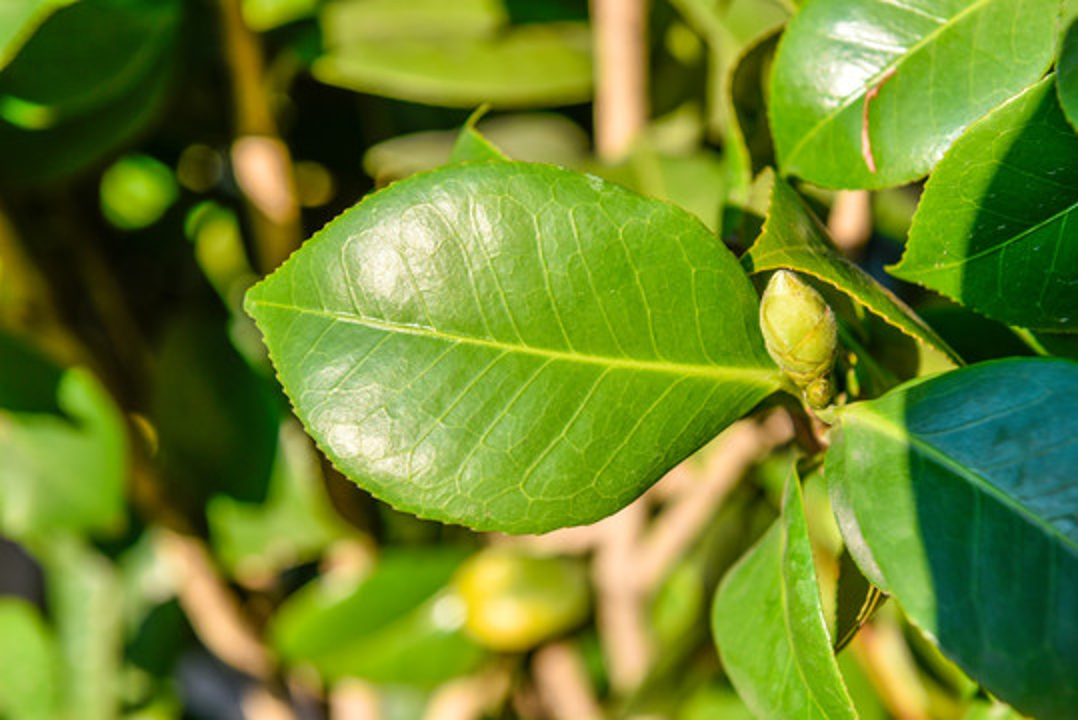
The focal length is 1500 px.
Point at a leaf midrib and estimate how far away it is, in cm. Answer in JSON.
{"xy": [547, 353], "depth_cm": 21.0}
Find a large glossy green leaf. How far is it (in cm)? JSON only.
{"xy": [515, 343], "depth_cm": 20.8}
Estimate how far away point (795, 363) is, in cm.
20.7
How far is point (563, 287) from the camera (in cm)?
20.8
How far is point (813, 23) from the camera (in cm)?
22.6
